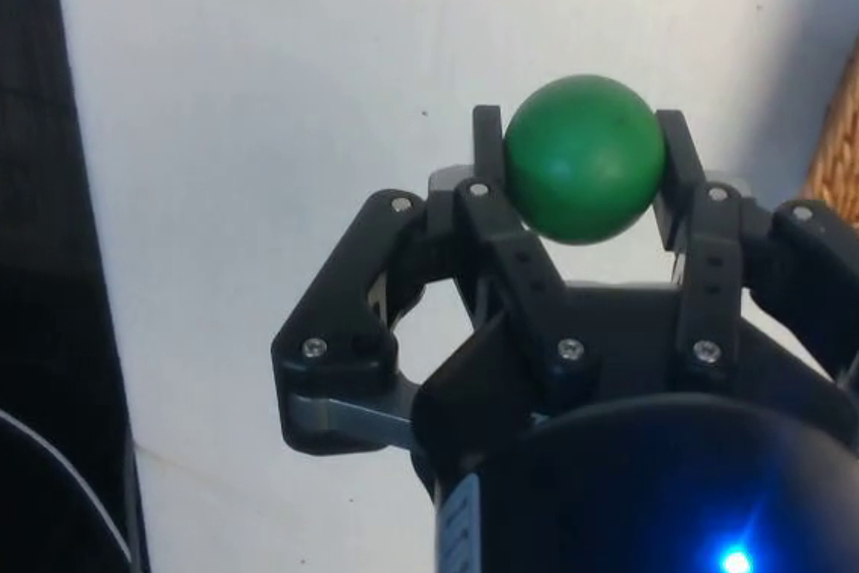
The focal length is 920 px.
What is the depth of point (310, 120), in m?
0.495
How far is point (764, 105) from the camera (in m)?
0.476
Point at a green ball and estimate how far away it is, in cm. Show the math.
Pixel: (581, 142)
Edge pixels: (585, 76), (585, 242)
Apparent size = 242 - 76 = 166 px
Actual size ~ 3.7 cm
Depth = focal length * actual size / apparent size = 920 * 3.7 / 166 = 20.5 cm
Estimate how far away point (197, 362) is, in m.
0.607
